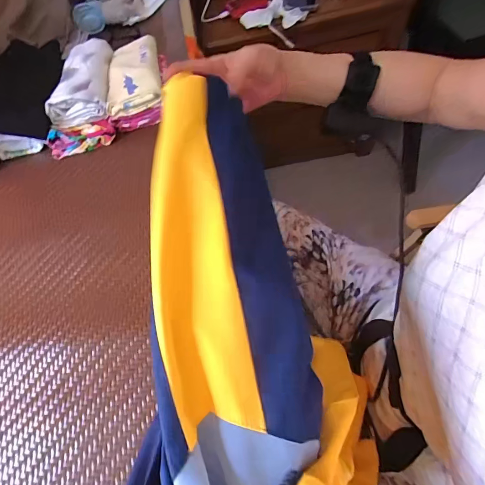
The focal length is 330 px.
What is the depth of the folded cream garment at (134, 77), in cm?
59.7
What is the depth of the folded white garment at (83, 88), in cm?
60.8
